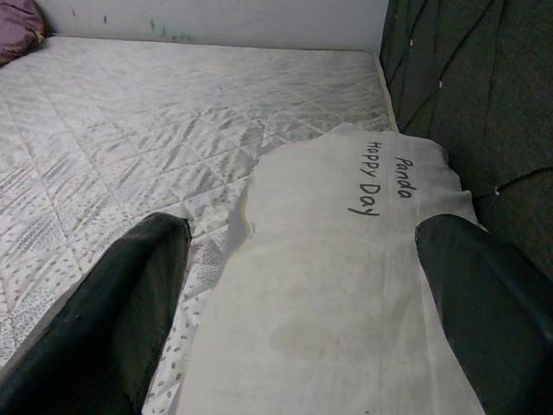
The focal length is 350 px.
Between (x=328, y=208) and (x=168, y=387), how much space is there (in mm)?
273

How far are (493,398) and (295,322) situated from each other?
0.714 feet

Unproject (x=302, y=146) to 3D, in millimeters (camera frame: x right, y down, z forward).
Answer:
(39, -87, 522)

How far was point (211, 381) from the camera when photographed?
27.9 cm

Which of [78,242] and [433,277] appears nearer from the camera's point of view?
[433,277]

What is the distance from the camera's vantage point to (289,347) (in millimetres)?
267

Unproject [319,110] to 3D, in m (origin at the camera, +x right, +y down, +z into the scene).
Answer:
(0.106, -0.237, 0.876)

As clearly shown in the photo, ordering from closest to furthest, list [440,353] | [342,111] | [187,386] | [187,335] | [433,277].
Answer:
[433,277]
[440,353]
[187,386]
[187,335]
[342,111]

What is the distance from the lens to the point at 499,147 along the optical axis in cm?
37.6

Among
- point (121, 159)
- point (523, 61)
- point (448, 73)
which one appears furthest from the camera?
point (121, 159)

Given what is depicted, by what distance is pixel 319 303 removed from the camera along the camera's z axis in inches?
11.21

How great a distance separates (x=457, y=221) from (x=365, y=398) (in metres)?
0.183

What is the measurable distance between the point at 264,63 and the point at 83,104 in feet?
1.754

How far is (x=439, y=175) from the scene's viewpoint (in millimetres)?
424

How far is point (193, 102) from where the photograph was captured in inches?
35.83

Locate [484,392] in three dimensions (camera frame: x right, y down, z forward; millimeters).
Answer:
(44, 39, 75)

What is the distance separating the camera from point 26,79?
1.020 metres

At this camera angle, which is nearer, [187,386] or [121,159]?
[187,386]

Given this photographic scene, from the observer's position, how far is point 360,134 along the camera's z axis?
499 mm

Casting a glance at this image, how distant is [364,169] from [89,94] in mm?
849

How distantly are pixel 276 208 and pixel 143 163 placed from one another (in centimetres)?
41.4

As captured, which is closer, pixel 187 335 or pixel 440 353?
pixel 440 353

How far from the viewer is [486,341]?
0.073m
